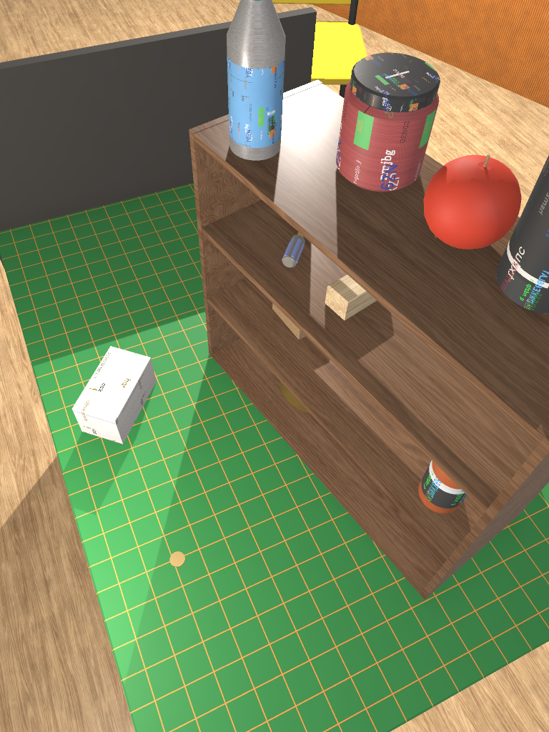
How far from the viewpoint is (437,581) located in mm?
709

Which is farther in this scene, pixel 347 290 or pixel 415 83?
pixel 347 290

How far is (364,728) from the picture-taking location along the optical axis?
26.77 inches

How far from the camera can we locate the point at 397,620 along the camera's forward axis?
0.750 metres

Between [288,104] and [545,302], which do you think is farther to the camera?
[288,104]

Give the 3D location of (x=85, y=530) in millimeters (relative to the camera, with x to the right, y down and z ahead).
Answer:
(-252, 220, 804)

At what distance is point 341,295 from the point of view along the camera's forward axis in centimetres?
65.9

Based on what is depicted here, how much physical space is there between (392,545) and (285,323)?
0.332 m

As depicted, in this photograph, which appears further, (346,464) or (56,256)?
(56,256)

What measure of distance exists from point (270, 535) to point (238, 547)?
4.5 centimetres

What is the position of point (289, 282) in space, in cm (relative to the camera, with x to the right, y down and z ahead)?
(1.8, -9.8, 71.0)

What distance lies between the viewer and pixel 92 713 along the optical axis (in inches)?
52.45

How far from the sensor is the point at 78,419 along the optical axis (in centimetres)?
86.1

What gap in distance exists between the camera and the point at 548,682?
4.590 ft

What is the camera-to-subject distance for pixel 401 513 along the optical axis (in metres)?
0.824

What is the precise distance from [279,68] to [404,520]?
576mm

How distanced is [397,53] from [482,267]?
21.9 centimetres
